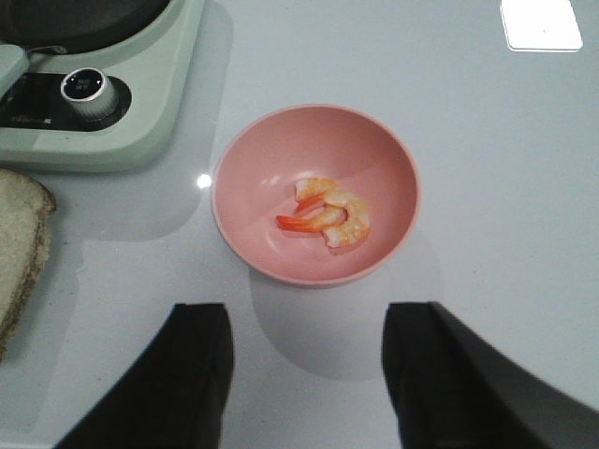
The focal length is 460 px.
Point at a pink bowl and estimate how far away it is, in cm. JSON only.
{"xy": [298, 142], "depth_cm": 34.1}
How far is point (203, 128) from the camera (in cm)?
39.8
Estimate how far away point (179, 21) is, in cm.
37.1
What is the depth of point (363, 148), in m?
0.333
